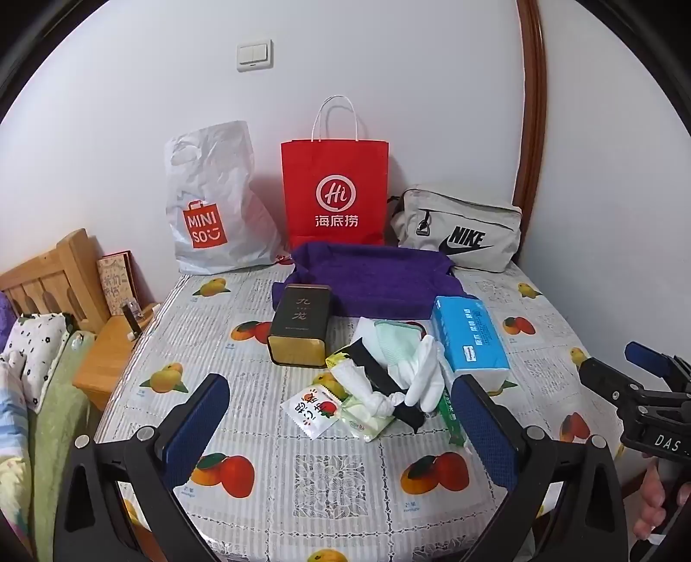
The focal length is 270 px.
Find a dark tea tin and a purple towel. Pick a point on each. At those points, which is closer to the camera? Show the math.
Dark tea tin: at (300, 324), depth ~ 35.5 cm
Purple towel: at (367, 277), depth ~ 56.0 cm
Compare the depths: 35.5 < 56.0
Closer to the camera: dark tea tin
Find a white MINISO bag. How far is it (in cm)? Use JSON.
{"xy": [212, 203], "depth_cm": 44.4}
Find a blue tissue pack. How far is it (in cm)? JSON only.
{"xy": [471, 337], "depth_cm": 34.1}
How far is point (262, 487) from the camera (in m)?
0.230
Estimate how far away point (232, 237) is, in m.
0.500
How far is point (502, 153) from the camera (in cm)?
61.8
